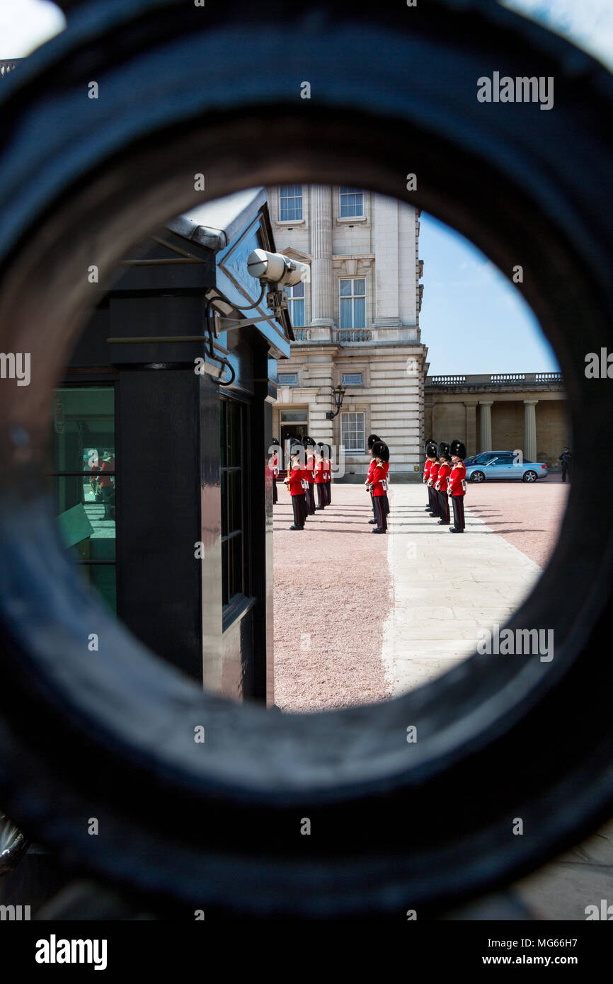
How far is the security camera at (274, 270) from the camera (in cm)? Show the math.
Edges: (247, 261), (308, 276)
Actual span ≈ 27.9 cm
Span in pixels = √((308 - 247)² + (276 - 261)²) = 63 px
Focal length ≈ 640 px
Depth = focal length × actual span / span in pixels = 640 × 27.9 / 63 = 283.4 cm
